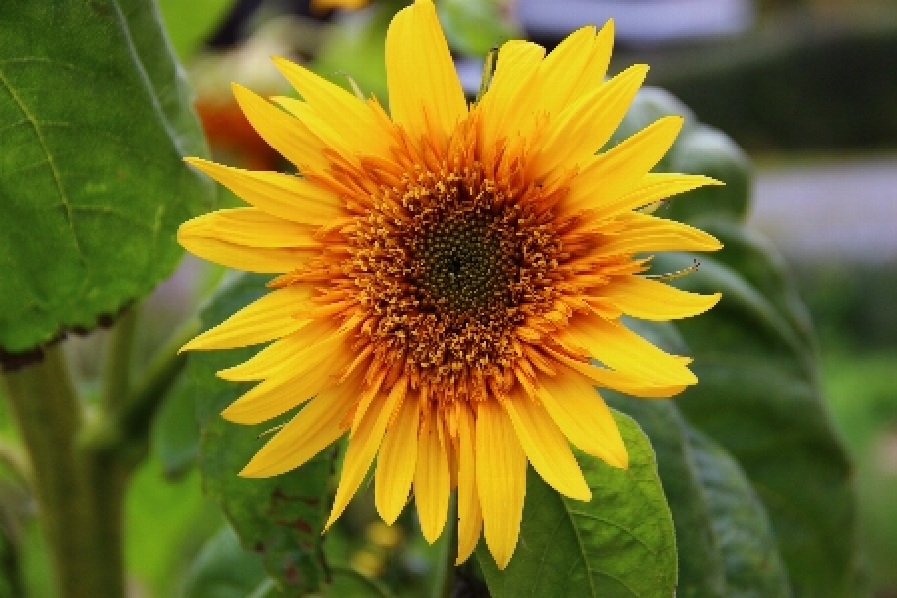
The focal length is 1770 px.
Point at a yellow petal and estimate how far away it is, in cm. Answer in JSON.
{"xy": [499, 479], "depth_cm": 43.1}
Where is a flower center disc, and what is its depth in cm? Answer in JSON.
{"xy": [465, 266], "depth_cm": 47.8}
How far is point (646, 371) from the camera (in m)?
0.424
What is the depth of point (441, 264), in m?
0.478
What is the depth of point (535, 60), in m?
0.430
